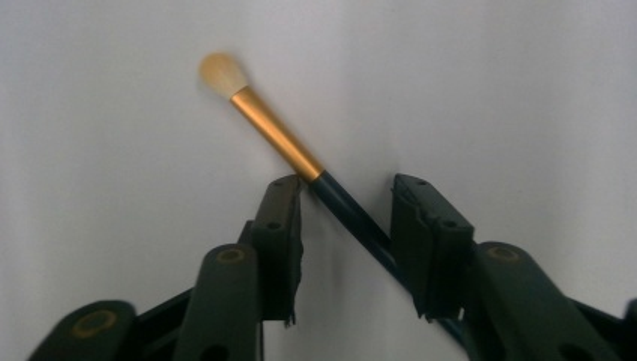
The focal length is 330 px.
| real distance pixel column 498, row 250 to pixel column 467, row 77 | 2.4 inches |
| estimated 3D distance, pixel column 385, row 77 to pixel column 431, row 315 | 2.8 inches |
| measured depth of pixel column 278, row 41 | 4.0 inches |
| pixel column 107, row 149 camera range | 4.2 inches |
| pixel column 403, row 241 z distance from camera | 3.3 inches |
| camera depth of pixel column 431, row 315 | 2.9 inches |
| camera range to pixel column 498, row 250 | 2.6 inches |
